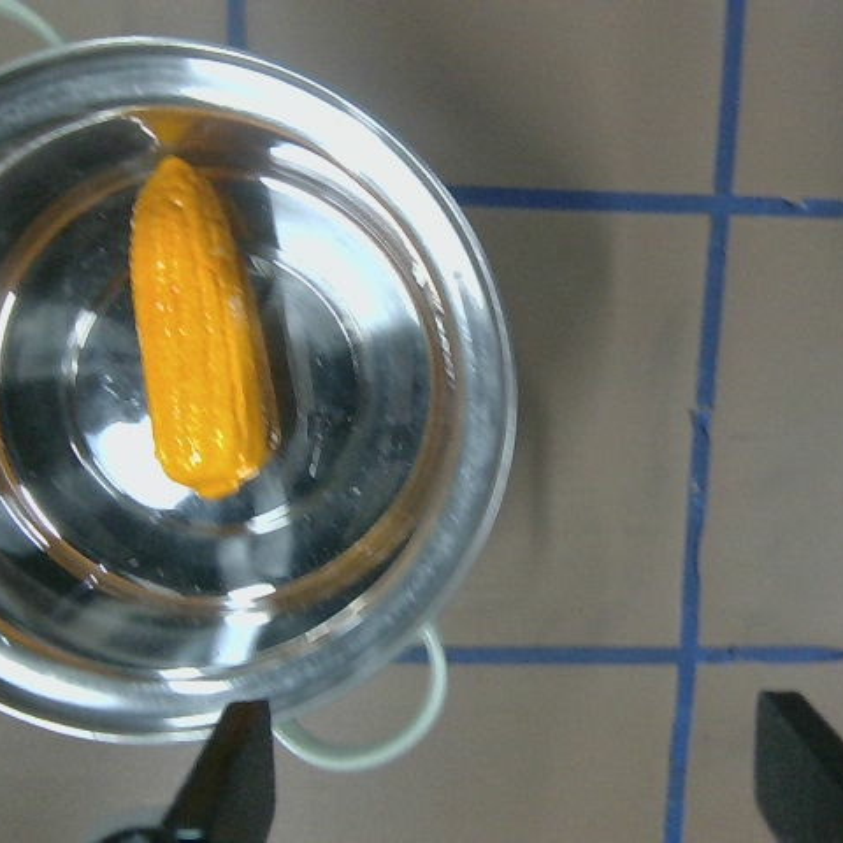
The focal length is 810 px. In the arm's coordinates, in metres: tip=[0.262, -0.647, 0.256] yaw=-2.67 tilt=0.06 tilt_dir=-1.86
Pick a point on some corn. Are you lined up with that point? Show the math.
Corn: at (211, 408)
Going straight down, the gripper lands at: (468, 573)
Error right in the picture ≈ -0.096 m
Error up in the picture ≈ 0.058 m
Picture right, in the arm's axes = (cos(yaw), sin(yaw)) = (cos(-2.67), sin(-2.67)) = (-0.891, -0.454)
Picture up, in the arm's axes = (-sin(yaw), cos(yaw)) = (0.454, -0.891)
Move = error right × picture right + error up × picture up = -0.096 × (-0.891, -0.454) + 0.058 × (0.454, -0.891) = (0.112, -0.008) m
Goal = tip + move = (0.262, -0.647) + (0.112, -0.008) = (0.374, -0.655) m
Distance to move = √(0.112² + (-0.008)²) = 0.112 m
Lined up (within 0.02 m)? 0.112 ≥ 0.02, so no
